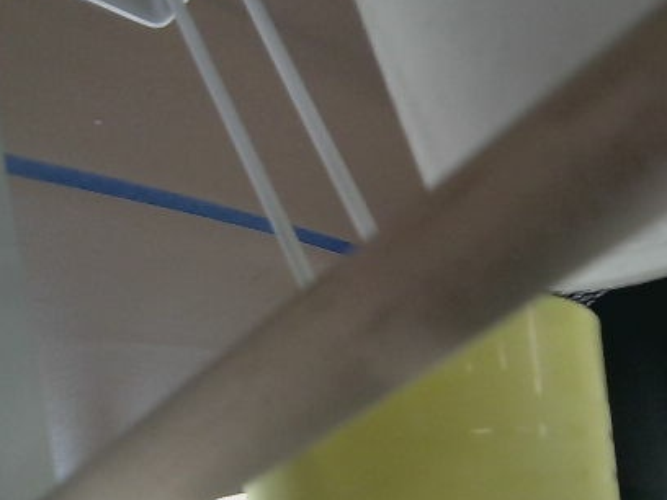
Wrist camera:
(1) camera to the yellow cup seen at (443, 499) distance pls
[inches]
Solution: 4.1 inches
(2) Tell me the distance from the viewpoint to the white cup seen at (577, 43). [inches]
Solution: 3.5 inches
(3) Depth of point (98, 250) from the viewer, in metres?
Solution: 0.341 metres
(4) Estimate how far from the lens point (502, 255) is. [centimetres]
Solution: 6.2 centimetres
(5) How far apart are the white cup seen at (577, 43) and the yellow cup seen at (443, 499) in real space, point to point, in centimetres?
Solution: 6.3 centimetres
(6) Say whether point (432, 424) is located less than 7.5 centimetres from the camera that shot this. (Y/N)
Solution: N
